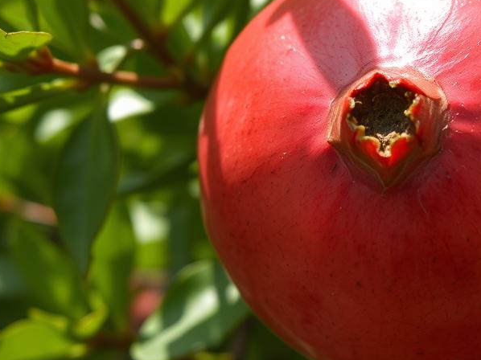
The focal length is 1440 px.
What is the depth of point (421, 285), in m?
0.27
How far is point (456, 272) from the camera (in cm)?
26.9
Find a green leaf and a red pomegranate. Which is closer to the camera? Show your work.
Green leaf: at (86, 182), depth ≈ 33.5 cm
Red pomegranate: at (423, 166), depth ≈ 26.9 cm
Comparison: 26.9 < 33.5
Closer: red pomegranate
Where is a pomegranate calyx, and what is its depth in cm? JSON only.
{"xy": [388, 124], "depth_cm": 27.3}
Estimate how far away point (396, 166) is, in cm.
26.4
